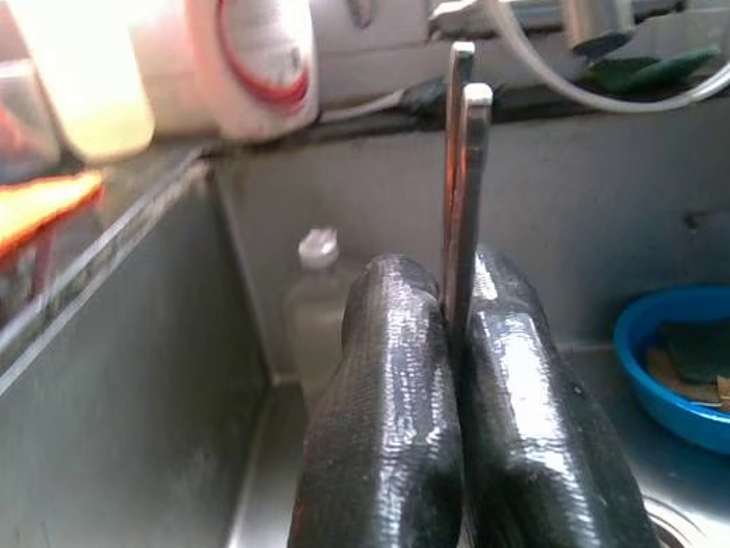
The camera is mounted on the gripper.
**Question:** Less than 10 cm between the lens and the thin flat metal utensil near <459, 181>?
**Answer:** Yes

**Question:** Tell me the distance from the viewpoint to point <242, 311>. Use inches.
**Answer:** Around 17.8 in

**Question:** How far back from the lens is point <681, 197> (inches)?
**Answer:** Around 16.6 in

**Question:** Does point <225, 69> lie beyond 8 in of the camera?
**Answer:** Yes

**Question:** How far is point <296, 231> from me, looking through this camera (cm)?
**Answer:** Around 44.4 cm

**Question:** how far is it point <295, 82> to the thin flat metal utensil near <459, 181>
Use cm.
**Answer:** Around 37.5 cm

